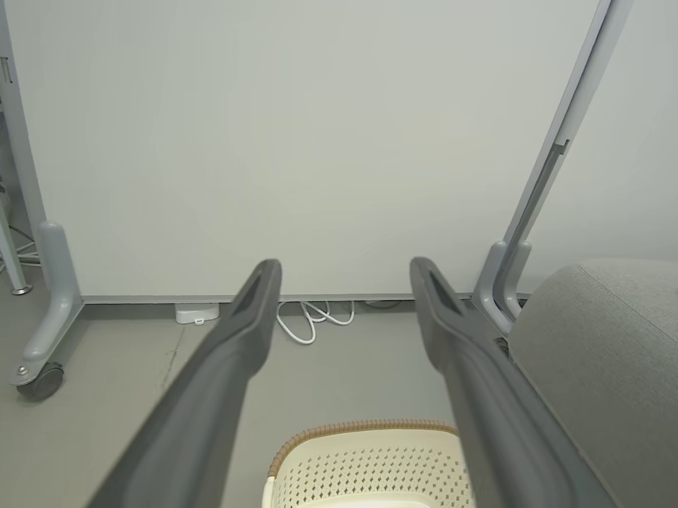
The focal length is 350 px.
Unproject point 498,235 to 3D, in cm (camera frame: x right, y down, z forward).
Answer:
(39.7, -4.7, 83.6)

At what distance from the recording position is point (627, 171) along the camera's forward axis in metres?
0.792

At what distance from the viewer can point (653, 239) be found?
36.83 inches

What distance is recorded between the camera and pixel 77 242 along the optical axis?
0.656 m

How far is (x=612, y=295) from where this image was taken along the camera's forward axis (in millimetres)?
504

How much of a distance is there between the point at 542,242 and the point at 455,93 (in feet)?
1.600

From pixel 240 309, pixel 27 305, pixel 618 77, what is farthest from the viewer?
pixel 27 305

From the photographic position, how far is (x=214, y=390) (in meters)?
0.067

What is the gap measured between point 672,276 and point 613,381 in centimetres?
22.8

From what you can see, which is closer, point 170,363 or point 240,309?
point 240,309

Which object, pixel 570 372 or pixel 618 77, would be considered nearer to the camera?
pixel 570 372

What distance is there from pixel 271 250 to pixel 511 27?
24.68 inches

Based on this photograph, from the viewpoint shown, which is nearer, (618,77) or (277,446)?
(277,446)

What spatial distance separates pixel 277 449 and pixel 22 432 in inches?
15.79

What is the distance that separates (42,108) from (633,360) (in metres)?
0.943

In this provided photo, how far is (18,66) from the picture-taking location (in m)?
0.497

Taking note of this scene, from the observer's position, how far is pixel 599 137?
0.732 m

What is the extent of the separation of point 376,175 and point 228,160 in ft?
0.931

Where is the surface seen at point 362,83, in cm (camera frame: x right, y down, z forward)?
(4.2, -30.1, 59.5)

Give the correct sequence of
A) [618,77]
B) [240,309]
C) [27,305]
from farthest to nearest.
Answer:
[27,305], [618,77], [240,309]

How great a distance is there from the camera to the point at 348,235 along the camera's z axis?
0.754 meters

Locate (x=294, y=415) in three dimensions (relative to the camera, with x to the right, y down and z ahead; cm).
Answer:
(-7.9, 29.5, 63.7)

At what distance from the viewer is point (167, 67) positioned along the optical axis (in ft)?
1.750
